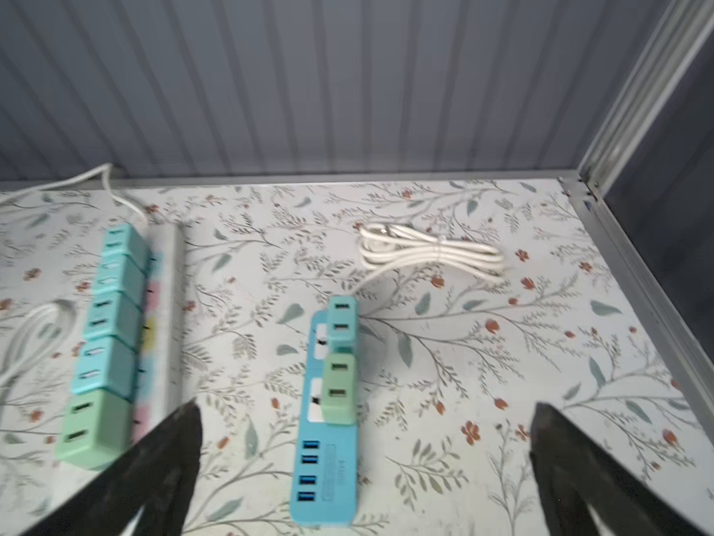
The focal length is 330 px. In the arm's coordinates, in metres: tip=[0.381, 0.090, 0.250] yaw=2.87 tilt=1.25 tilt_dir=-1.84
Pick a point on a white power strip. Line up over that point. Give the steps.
White power strip: at (160, 356)
Where the gripper would land: (367, 525)
Offset right in the picture ≈ -0.194 m
Offset up in the picture ≈ 0.114 m
Picture right, in the arm's axes = (cos(yaw), sin(yaw)) = (cos(2.87), sin(2.87)) = (-0.963, 0.268)
Picture up, in the arm's axes = (-sin(yaw), cos(yaw)) = (-0.268, -0.963)
Move = offset right · picture right + offset up · picture up = -0.194 · (-0.963, 0.268) + 0.114 · (-0.268, -0.963) = (0.156, -0.162) m
Goal = tip + move = (0.381, 0.090) + (0.156, -0.162) = (0.537, -0.072) m
Length of the move = √(0.156² + (-0.162)²) = 0.225 m
Already lined up (within 0.02 m)? 0.225 ≥ 0.02, so no
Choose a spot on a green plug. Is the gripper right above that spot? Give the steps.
Green plug: at (341, 368)
Where the gripper would land: (367, 525)
Offset right in the picture ≈ -0.020 m
Offset up in the picture ≈ 0.083 m
Picture right, in the arm's axes = (cos(yaw), sin(yaw)) = (cos(2.87), sin(2.87)) = (-0.963, 0.268)
Picture up, in the arm's axes = (-sin(yaw), cos(yaw)) = (-0.268, -0.963)
Move = offset right · picture right + offset up · picture up = -0.020 · (-0.963, 0.268) + 0.083 · (-0.268, -0.963) = (-0.003, -0.085) m
Goal = tip + move = (0.381, 0.090) + (-0.003, -0.085) = (0.378, 0.005) m
Length of the move = √((-0.003)² + (-0.085)²) = 0.085 m
Lined up (within 0.02 m)? 0.085 ≥ 0.02, so no
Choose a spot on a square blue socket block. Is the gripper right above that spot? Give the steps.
Square blue socket block: at (107, 360)
Where the gripper would land: (367, 525)
Offset right in the picture ≈ -0.207 m
Offset up in the picture ≈ 0.092 m
Picture right, in the arm's axes = (cos(yaw), sin(yaw)) = (cos(2.87), sin(2.87)) = (-0.963, 0.268)
Picture up, in the arm's axes = (-sin(yaw), cos(yaw)) = (-0.268, -0.963)
Move = offset right · picture right + offset up · picture up = -0.207 · (-0.963, 0.268) + 0.092 · (-0.268, -0.963) = (0.175, -0.144) m
Goal = tip + move = (0.381, 0.090) + (0.175, -0.144) = (0.556, -0.054) m
Length of the move = √(0.175² + (-0.144)²) = 0.227 m
Lined up (within 0.02 m)? 0.227 ≥ 0.02, so no
